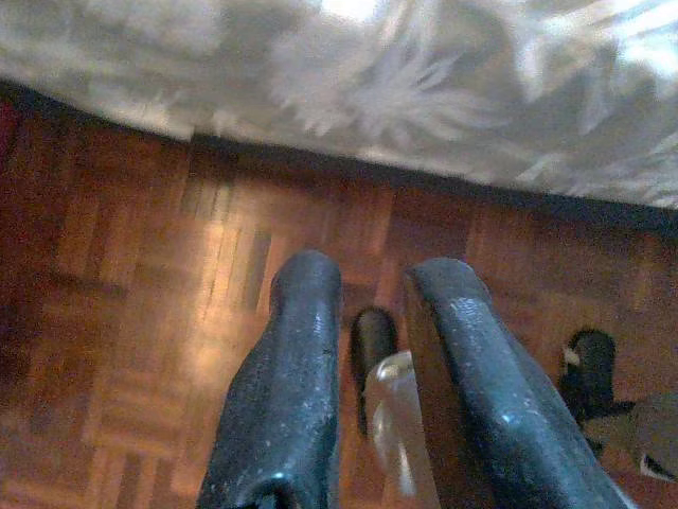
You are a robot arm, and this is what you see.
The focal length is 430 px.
Operator: Straight-line distance, the surface at (36,369) to the surface at (88,344)?
Robot: about 93 mm
Operator: The surface at (199,174) is it farther from camera than the surface at (583,77)? Write 1 for yes and 0 for no.
Robot: 1
Operator: Is the surface at (141,470) less than 1300 mm away from where the picture was taken? Write 1 for yes and 0 for no.
Robot: 1
Operator: If you stretched a string from the surface at (141,470) straight to the surface at (201,294), how long would it be?
Robot: about 295 mm
Operator: I want to know how far the surface at (36,369) is from the camera.
Robot: about 676 mm
Operator: What's the depth to the surface at (364,235)?
Robot: about 676 mm
Operator: Tell me how far into the scene the surface at (88,344) sits, measured from the camera.
Robot: about 676 mm
Operator: How far is it from the surface at (364,235) over to the surface at (199,174)?
Robot: about 282 mm
